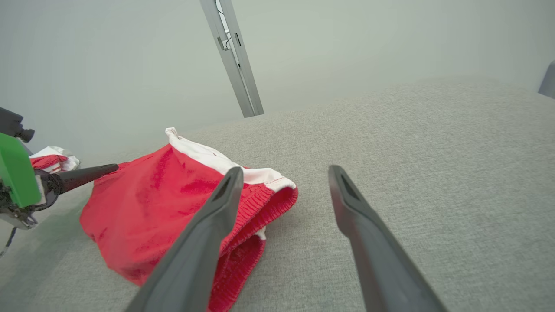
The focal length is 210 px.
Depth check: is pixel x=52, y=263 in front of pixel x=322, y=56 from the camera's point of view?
Yes
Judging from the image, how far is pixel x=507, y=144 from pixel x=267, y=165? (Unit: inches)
About 10.3 inches
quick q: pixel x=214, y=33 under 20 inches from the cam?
No
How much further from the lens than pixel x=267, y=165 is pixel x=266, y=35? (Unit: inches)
About 13.1 inches
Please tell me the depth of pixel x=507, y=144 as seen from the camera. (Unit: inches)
About 8.5 inches
